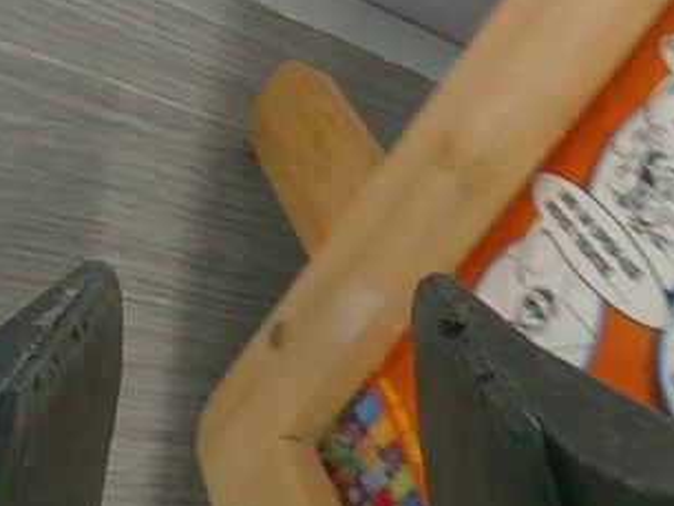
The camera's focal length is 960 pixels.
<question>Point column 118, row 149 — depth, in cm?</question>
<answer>Approx. 25.7 cm.</answer>
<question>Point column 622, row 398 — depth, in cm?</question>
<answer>Approx. 9.5 cm.</answer>
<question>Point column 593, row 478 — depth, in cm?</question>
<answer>Approx. 6.8 cm.</answer>
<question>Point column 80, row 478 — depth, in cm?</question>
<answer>Approx. 11.6 cm.</answer>
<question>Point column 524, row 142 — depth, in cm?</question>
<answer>Approx. 20.3 cm.</answer>
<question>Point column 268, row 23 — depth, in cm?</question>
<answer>Approx. 29.5 cm.</answer>
